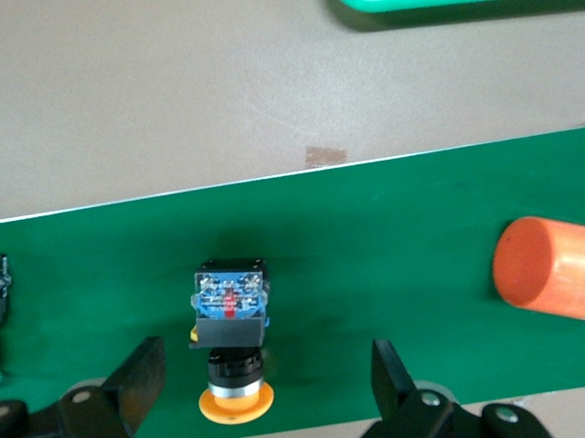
[request] Using depth, how far is the point at [100, 223] from the yellow-capped button at [230, 319]?
[reply] 0.096 m
[request] how far the point at [521, 359] from the point at [545, 249]
[reply] 0.074 m
[request] Quick one: depth of the yellow-capped button at [230, 319]?
[reply] 0.147 m
[request] Estimate the distance between the camera and the point at [446, 140].
[reply] 0.254 m
[request] Would the point at [107, 352] be farther from the viewpoint than the point at [545, 249]? True or false?
[reply] True
[request] If I'm looking through this camera, how far away is the point at [100, 223]?
[reply] 0.188 m
